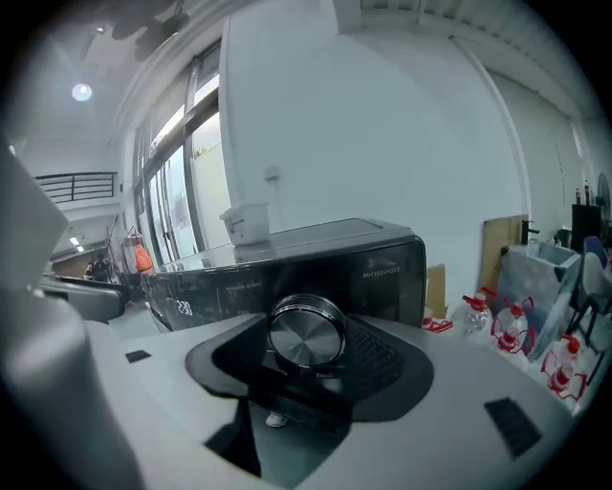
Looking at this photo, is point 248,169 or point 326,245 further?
point 248,169

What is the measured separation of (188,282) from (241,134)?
47.47 inches

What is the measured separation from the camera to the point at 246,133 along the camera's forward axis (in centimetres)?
87.8

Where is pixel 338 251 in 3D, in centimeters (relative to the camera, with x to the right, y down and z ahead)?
(2.7, 0.5, 11.1)

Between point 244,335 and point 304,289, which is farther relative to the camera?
point 304,289

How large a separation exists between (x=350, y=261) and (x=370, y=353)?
6.5 centimetres

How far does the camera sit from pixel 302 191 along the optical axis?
0.867 meters

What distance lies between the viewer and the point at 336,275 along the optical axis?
112mm

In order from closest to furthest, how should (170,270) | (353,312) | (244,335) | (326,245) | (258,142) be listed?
(244,335) → (353,312) → (326,245) → (170,270) → (258,142)

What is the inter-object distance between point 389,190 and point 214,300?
90.2 cm

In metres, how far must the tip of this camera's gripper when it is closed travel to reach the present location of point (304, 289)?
0.021

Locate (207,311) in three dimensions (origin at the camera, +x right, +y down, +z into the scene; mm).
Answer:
(-119, 82, 148)

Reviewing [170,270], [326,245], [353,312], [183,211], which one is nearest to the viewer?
[353,312]

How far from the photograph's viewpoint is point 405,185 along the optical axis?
681 millimetres

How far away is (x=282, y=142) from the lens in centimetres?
82.6

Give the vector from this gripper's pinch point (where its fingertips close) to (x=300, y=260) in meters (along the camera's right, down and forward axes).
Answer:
(0.004, -0.040, 0.010)

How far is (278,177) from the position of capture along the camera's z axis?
889mm

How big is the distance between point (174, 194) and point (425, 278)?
2789 mm

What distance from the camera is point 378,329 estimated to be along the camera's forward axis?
0.218 feet

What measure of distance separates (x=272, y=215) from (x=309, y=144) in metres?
0.519

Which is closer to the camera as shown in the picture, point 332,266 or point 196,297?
point 332,266

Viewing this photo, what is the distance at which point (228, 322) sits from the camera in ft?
0.233

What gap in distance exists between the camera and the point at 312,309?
0.097 meters

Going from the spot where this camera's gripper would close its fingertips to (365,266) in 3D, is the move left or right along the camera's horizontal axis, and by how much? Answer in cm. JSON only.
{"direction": "right", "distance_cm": 5.5}

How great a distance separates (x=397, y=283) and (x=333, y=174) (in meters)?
0.827

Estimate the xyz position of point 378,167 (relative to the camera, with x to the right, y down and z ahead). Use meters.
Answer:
(0.422, -0.445, 0.706)

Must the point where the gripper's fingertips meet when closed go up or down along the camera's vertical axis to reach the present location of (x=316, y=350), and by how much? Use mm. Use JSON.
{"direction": "down", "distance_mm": 29}
